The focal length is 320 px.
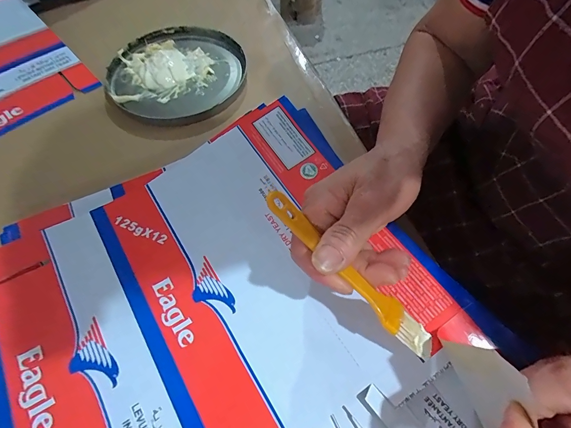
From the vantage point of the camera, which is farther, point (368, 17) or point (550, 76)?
point (368, 17)

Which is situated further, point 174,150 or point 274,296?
point 174,150

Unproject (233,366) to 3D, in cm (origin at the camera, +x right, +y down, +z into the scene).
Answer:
(-3.6, 10.6, 22.3)

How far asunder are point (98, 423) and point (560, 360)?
26.0 centimetres

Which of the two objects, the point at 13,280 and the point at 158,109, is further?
the point at 158,109

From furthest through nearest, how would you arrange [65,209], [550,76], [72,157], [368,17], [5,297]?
[368,17] > [72,157] > [65,209] > [5,297] > [550,76]

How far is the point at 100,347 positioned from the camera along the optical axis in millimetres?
222

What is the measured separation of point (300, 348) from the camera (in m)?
0.227

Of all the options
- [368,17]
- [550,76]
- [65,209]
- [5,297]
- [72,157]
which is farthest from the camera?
[368,17]

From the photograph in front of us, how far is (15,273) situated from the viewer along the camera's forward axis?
24.3 centimetres

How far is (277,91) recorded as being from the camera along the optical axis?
0.410 m

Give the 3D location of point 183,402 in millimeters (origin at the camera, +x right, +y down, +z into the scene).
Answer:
(-67, 123, 210)

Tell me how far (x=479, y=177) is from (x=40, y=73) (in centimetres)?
52.5

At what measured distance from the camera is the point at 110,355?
0.721 ft

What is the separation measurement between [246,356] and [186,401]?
4.7cm

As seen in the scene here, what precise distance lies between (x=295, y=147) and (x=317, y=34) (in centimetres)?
162.9

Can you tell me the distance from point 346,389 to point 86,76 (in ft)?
1.494

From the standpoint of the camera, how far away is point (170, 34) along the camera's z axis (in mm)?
433

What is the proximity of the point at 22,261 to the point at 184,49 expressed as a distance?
315 mm

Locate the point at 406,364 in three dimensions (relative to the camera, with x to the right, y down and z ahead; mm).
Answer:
(79, 99, 211)

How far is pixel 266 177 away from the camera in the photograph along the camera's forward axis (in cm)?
28.2

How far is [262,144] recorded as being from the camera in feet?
0.963

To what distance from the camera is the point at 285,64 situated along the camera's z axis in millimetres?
423
